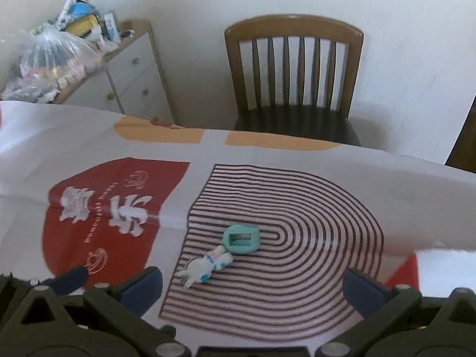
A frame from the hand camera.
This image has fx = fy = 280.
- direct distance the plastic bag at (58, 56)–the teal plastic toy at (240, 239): 28 inches
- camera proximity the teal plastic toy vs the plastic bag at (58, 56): the teal plastic toy
